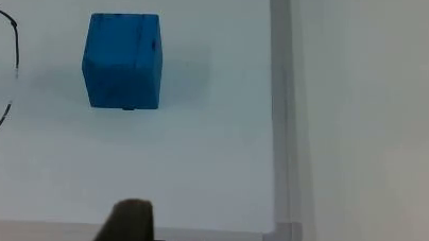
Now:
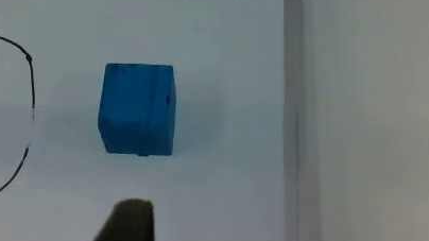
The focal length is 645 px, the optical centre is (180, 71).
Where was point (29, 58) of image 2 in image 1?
[14, 24]
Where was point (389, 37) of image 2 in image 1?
[374, 3]
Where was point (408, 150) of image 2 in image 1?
[396, 103]
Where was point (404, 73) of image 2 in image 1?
[390, 35]
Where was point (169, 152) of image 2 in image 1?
[155, 105]
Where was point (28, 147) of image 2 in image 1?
[10, 103]
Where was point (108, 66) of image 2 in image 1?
[94, 16]
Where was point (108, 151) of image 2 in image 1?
[93, 105]
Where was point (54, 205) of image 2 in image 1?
[36, 157]
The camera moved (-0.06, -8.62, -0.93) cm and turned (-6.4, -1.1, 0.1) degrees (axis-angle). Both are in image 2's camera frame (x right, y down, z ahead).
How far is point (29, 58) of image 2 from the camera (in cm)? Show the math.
Match in image 1: (14, 24)
Lens distortion: small
Without the rotation = (14, 24) rotated by (6.4, 1.1, -0.1) degrees = (25, -49)
Parallax in y = -49 − 58 = -107 px
Pixels from centre = -49 − 71 = -120 px
Depth = (focal length × move down − pixels from centre × move ahead) ÷ parallax = (645 × (-8.62) − (-120) × (-0.93)) ÷ (-107) = (-5559.9 − 111.6) ÷ (-107) = -5671.5 ÷ (-107) = 53.0 cm
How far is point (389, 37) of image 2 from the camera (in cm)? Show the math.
Match in image 1: (374, 3)
Lens distortion: small
Without the rotation = (374, 3) rotated by (6.4, 1.1, -0.1) degrees = (391, -72)
Parallax in y = -72 − 37 = -109 px
Pixels from centre = -72 − 71 = -143 px
Depth = (focal length × move down − pixels from centre × move ahead) ÷ parallax = (645 × (-8.62) − (-143) × (-0.93)) ÷ (-109) = (-5559.9 − 132.99) ÷ (-109) = -5692.89 ÷ (-109) = 52.2 cm
